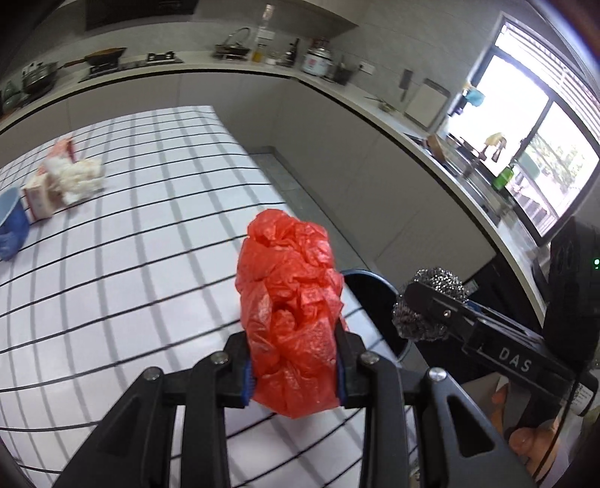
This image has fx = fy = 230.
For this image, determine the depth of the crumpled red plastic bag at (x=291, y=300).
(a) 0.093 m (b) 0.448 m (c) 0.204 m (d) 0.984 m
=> (a) 0.093 m
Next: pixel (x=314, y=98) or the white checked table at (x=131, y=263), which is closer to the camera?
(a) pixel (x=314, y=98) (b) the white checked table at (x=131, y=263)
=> (b) the white checked table at (x=131, y=263)
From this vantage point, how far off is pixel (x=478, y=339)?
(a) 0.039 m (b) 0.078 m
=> (b) 0.078 m
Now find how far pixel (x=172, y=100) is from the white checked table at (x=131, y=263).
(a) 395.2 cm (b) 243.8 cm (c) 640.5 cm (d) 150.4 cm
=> (d) 150.4 cm
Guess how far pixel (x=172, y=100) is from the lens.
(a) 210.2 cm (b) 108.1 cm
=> (b) 108.1 cm
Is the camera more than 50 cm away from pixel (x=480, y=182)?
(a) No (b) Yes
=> (b) Yes
